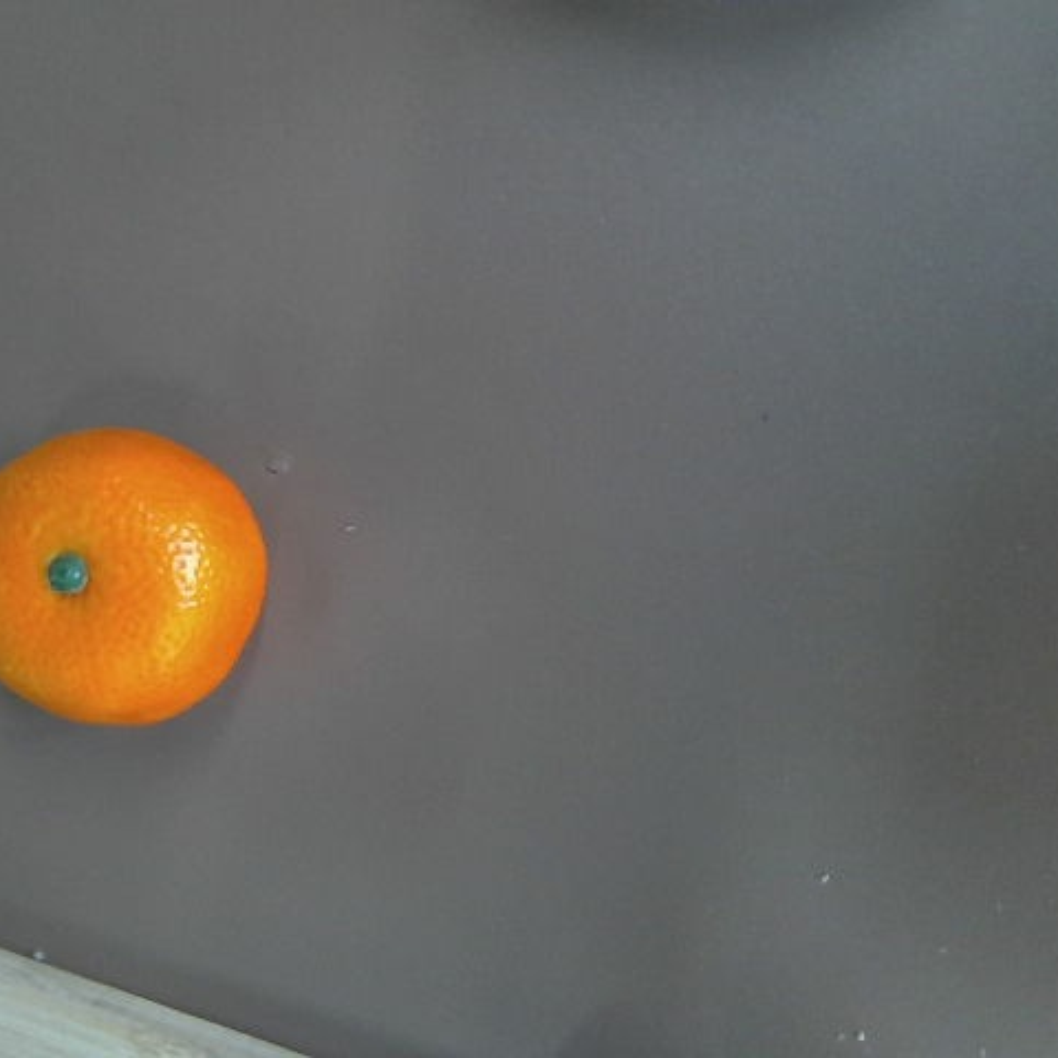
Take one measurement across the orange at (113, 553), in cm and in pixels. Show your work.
Actual span ≈ 6.9 cm
Edge pixels: (113, 428), (113, 724)
Span in the image = 724 − 428 = 296 px
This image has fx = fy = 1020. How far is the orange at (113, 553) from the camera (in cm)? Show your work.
Distance = focal length × actual span / span in the image = 1020 × 6.9 / 296 = 23.8 cm
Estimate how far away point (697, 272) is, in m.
0.258
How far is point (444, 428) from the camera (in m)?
0.269
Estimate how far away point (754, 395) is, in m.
0.256
